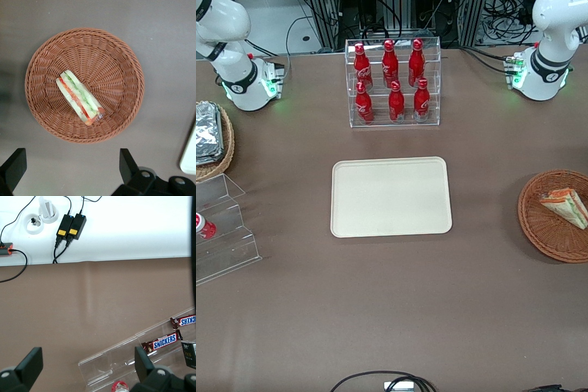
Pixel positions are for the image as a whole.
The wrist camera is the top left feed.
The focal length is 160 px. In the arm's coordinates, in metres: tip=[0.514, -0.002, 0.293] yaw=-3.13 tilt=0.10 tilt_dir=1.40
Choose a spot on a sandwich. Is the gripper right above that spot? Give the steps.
Sandwich: pixel (80, 98)
Spot straight below the gripper: (81, 100)
Gap right in the picture ~ -0.003 m
Gap up in the picture ~ 0.004 m
Picture right, in the arm's axes = (cos(yaw), sin(yaw)) = (cos(-3.13), sin(-3.13)) = (-1.000, -0.012)
Picture up, in the arm's axes = (-sin(yaw), cos(yaw)) = (0.012, -1.000)
Move = gap right * picture right + gap up * picture up = -0.003 * (-1.000, -0.012) + 0.004 * (0.012, -1.000) = (0.003, -0.004) m
New position = tip + move = (0.514, -0.002) + (0.003, -0.004) = (0.517, -0.006) m
Length of the move = sqrt(0.003**2 + (-0.004)**2) = 0.005 m
Lined up (within 0.02 m)? 0.005 < 0.02, so yes
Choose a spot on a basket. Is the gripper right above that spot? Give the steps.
Basket: pixel (37, 73)
Spot straight below the gripper: (81, 100)
Gap right in the picture ~ -0.110 m
Gap up in the picture ~ 0.054 m
Picture right, in the arm's axes = (cos(yaw), sin(yaw)) = (cos(-3.13), sin(-3.13)) = (-1.000, -0.012)
Picture up, in the arm's axes = (-sin(yaw), cos(yaw)) = (0.012, -1.000)
Move = gap right * picture right + gap up * picture up = -0.110 * (-1.000, -0.012) + 0.054 * (0.012, -1.000) = (0.111, -0.053) m
New position = tip + move = (0.514, -0.002) + (0.111, -0.053) = (0.625, -0.055) m
Length of the move = sqrt(0.111**2 + (-0.053)**2) = 0.123 m
Lined up (within 0.02 m)? 0.123 >= 0.02, so no
